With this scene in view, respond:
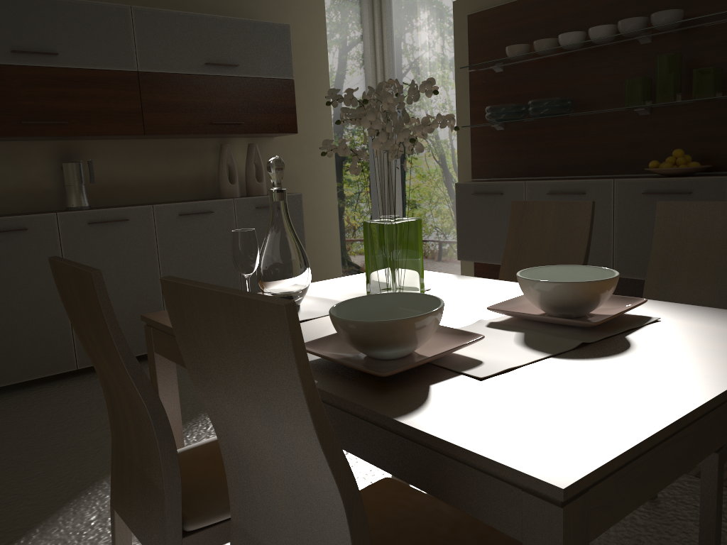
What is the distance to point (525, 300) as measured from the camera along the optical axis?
1609mm

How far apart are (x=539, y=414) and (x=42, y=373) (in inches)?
140

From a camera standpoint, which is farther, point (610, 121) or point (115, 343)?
point (610, 121)

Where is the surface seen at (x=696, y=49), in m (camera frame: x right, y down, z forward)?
(1.84, -1.23, 3.47)

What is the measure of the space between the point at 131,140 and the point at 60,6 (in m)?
0.93

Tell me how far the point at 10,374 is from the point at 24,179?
1.19 m

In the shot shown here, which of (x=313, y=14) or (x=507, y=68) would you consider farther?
(x=313, y=14)

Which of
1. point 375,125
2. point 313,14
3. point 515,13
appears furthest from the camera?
point 313,14

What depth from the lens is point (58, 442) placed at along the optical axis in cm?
292

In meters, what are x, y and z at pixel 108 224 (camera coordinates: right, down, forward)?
(-1.59, -0.30, 3.91)

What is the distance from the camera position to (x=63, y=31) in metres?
3.66

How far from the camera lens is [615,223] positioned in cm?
363

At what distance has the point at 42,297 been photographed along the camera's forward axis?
3719 millimetres

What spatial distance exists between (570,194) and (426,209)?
187 cm

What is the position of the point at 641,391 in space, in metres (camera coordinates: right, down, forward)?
(0.45, 0.19, 1.03)

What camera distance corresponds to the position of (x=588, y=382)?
1.08 m

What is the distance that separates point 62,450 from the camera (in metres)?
2.83

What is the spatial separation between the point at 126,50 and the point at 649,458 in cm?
389

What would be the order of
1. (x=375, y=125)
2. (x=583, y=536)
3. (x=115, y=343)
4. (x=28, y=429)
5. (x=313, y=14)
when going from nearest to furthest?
1. (x=583, y=536)
2. (x=115, y=343)
3. (x=375, y=125)
4. (x=28, y=429)
5. (x=313, y=14)

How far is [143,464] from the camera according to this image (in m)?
1.36

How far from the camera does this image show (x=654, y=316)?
1.50 metres

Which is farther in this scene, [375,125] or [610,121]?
[610,121]

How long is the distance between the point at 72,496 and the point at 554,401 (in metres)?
2.10
